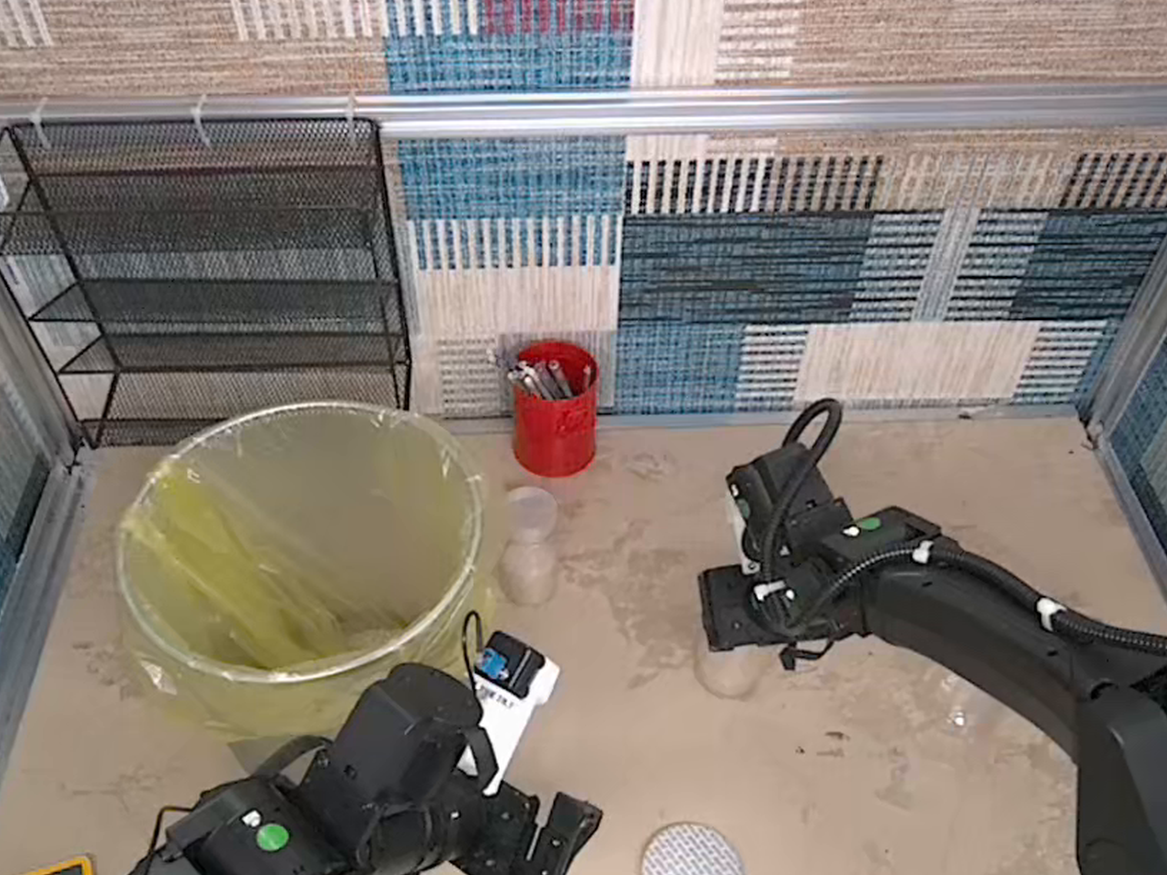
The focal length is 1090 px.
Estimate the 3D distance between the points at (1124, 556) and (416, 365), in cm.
77.6
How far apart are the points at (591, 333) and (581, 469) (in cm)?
14.9
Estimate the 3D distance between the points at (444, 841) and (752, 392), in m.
0.771
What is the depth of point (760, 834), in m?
0.921
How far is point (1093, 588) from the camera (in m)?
1.089
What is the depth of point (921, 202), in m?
1.069
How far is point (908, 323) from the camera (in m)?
1.184
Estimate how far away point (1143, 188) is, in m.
1.052
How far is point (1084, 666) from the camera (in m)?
0.547
